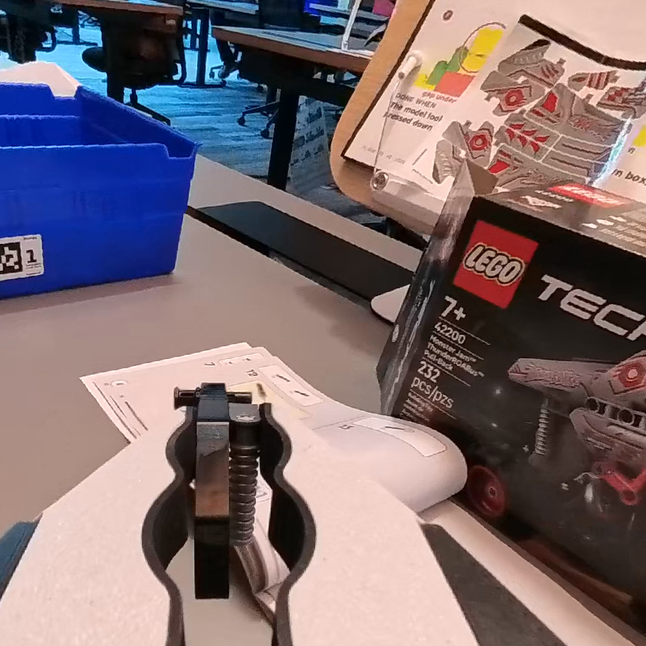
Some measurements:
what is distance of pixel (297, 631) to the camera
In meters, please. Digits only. 0.068
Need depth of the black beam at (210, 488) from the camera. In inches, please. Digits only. 4.7
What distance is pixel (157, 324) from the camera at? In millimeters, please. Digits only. 416
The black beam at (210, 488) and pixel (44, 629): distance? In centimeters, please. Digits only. 5.8
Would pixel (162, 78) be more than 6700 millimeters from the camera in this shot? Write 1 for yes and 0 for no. 0
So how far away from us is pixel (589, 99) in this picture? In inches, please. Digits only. 15.6
